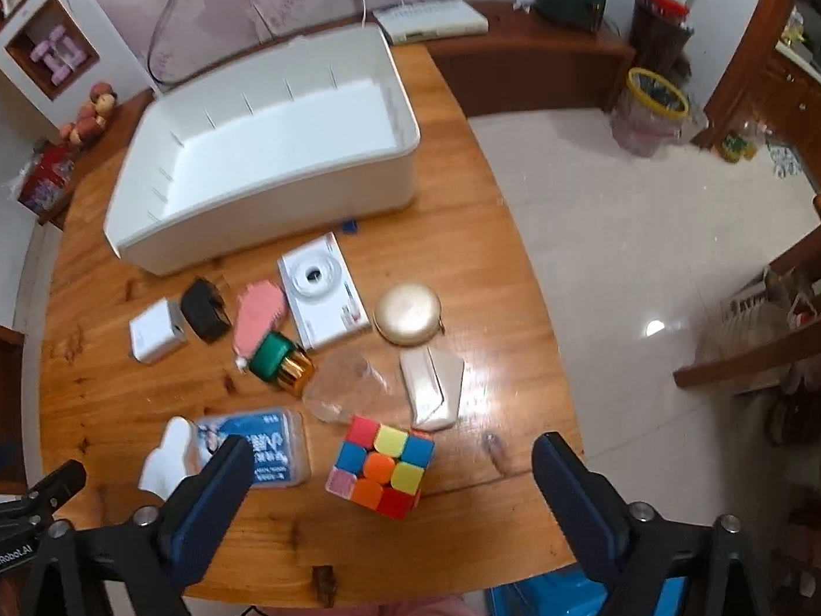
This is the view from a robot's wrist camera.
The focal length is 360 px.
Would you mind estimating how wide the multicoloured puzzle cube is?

5.3 centimetres

